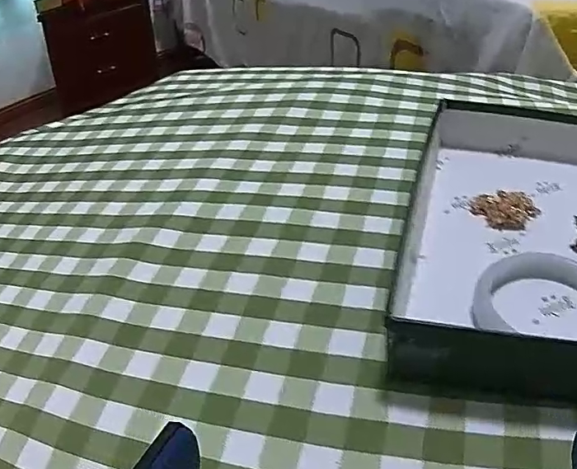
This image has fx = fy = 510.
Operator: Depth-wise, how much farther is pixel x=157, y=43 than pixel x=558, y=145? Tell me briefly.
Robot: 1.82 m.
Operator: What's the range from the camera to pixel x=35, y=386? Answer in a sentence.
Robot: It's roughly 0.20 m from the lens.
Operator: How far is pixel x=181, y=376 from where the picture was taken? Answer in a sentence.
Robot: Pixel x=181, y=376 sits about 0.20 m away.
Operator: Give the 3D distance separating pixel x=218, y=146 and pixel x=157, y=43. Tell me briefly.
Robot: Looks like 2.00 m.
